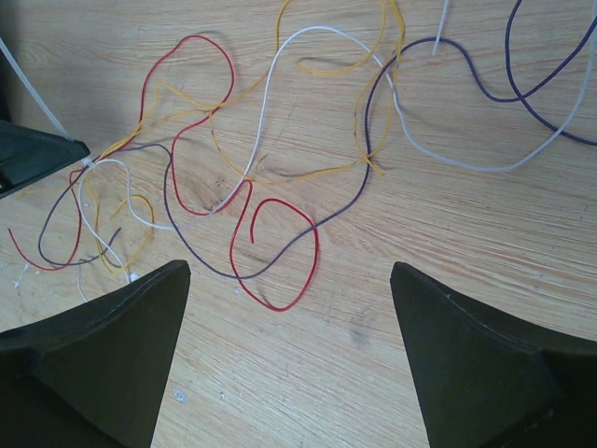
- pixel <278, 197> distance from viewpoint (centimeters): 28.2
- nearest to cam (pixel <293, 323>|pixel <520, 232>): pixel <520, 232>
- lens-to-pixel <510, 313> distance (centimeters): 20.7
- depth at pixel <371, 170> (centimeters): 25.0
